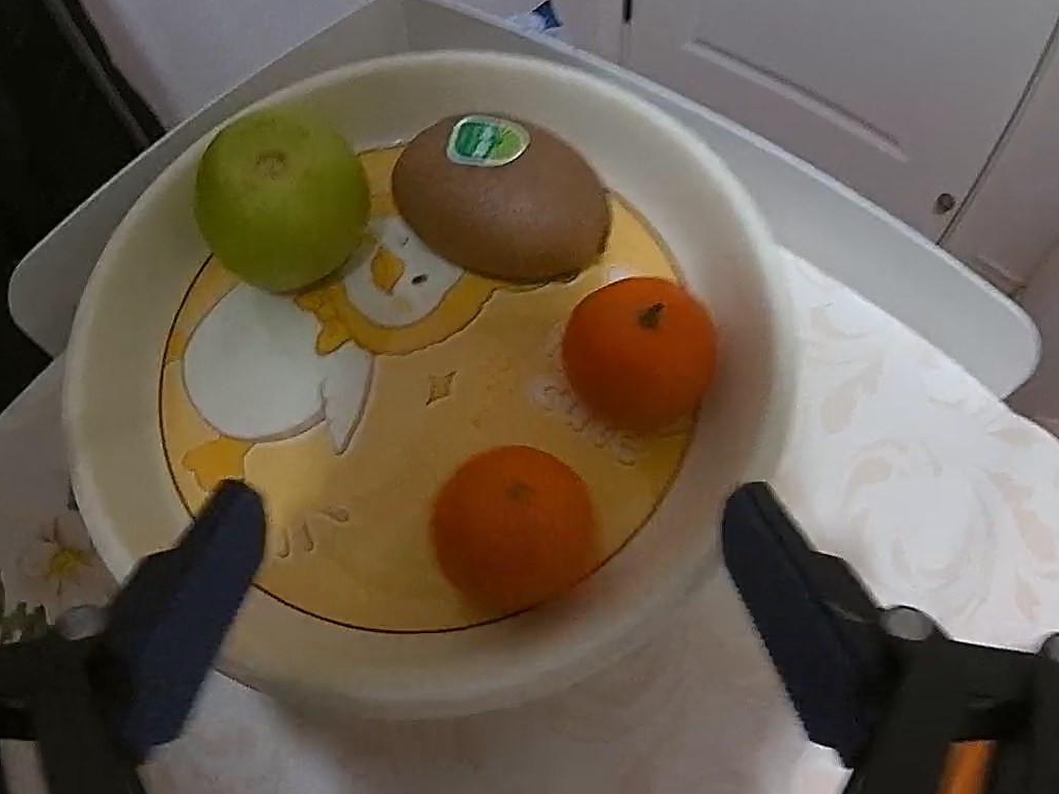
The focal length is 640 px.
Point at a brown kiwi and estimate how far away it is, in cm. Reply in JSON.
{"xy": [503, 204], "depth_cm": 16.6}
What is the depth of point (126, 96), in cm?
44.1
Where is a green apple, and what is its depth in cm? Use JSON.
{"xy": [282, 196], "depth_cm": 16.1}
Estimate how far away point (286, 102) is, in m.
0.204
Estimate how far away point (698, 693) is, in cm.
13.0
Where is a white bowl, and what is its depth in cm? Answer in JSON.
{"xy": [93, 360], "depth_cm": 15.8}
